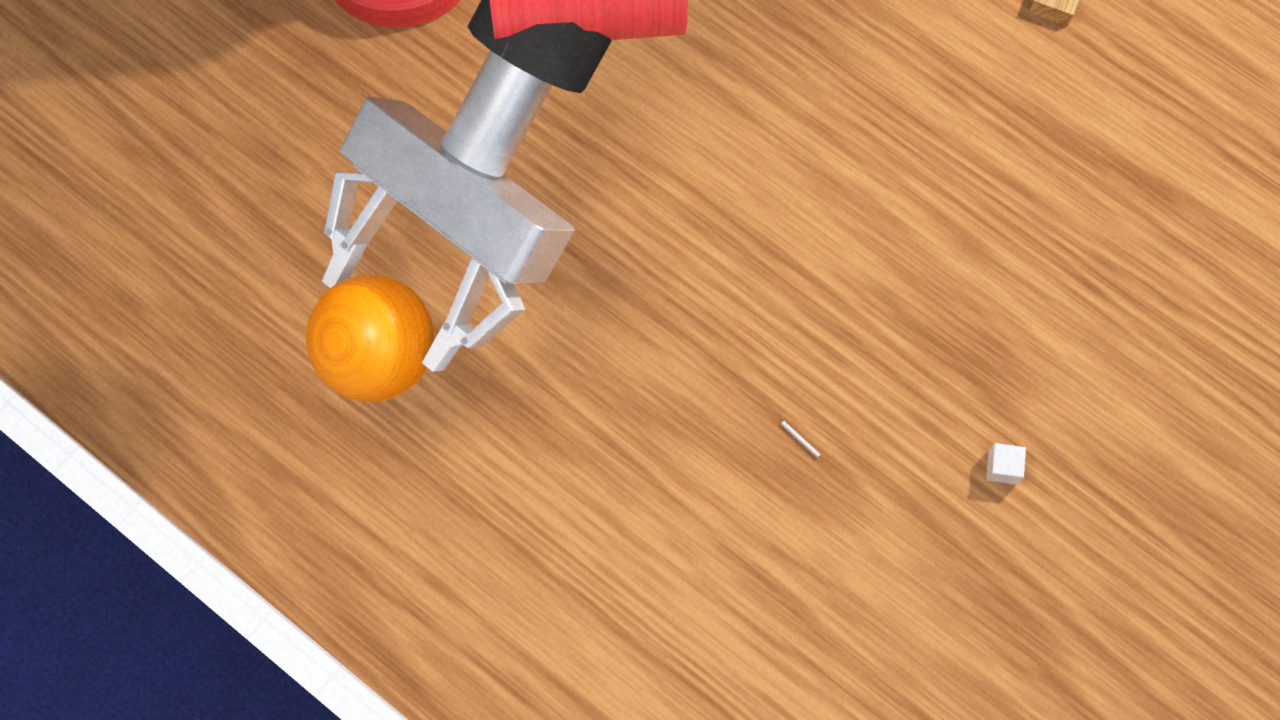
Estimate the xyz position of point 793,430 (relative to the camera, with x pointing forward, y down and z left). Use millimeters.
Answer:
(1219, 53, -115)

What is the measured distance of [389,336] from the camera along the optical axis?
97.8 centimetres

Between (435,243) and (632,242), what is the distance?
0.504 ft

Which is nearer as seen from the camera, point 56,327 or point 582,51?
point 582,51

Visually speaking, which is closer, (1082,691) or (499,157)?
(499,157)

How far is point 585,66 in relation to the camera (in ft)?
3.073

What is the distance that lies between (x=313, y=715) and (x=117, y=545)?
0.968ft

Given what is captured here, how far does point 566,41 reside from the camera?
3.011 feet

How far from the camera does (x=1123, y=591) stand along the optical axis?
1.187 m

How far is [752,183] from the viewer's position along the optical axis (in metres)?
1.285

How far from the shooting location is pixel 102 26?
4.345 ft

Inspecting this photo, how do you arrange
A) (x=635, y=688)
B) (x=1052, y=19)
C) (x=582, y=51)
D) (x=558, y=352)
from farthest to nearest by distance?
(x=1052, y=19) > (x=558, y=352) > (x=635, y=688) > (x=582, y=51)

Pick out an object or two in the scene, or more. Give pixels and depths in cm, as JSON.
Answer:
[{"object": "block", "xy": [1006, 463], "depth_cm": 119.2}]

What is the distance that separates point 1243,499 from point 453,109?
0.678 meters

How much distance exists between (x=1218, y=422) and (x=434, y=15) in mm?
692

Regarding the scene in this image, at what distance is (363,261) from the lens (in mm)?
1262

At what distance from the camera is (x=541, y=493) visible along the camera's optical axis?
1.206 meters

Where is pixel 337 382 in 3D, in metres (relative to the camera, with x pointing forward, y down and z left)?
(0.990, 0.014, 0.184)
